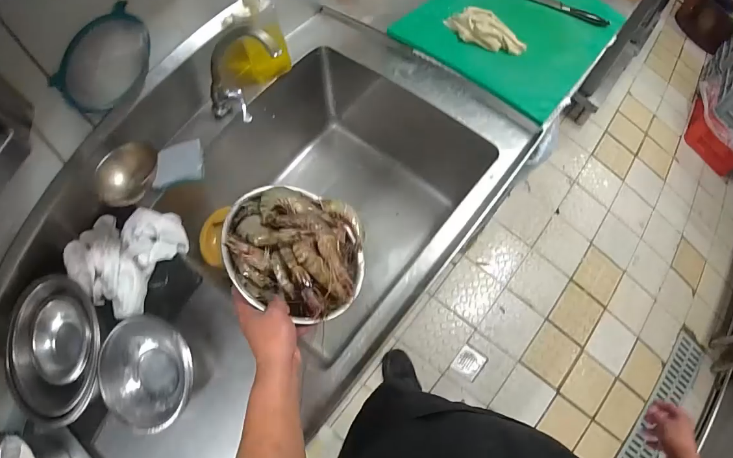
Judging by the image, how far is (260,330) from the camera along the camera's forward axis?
47.1cm

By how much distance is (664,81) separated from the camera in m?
1.895

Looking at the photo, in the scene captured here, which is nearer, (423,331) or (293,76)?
(293,76)

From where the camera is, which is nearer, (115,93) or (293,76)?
(115,93)

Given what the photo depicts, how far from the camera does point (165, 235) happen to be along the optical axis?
63.6 centimetres

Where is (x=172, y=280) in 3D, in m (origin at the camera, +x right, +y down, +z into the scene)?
(-0.333, 0.078, 0.624)

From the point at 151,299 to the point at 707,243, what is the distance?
228.5cm

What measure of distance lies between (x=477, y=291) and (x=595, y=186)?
770mm

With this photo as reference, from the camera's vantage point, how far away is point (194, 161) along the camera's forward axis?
2.275 ft

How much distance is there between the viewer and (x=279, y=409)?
429 mm

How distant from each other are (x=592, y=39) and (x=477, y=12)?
295 mm

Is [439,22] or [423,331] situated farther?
[423,331]

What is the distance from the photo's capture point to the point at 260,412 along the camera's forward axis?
419 millimetres

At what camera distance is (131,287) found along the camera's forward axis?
586 millimetres

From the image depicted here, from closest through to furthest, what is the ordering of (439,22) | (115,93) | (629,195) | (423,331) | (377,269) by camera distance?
(115,93) < (439,22) < (377,269) < (423,331) < (629,195)

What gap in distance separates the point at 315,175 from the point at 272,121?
0.228 m

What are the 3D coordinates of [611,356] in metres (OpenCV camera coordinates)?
(0.977, 0.485, 1.318)

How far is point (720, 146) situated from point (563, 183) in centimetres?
105.5

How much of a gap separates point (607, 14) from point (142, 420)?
4.451 ft

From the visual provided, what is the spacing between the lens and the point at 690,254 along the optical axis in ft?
4.830

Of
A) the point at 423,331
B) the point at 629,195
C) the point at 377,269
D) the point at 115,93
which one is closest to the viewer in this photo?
the point at 115,93

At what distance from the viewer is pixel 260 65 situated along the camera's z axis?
742 mm

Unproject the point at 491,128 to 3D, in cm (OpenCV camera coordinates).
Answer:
(23.2, -19.6, 71.9)
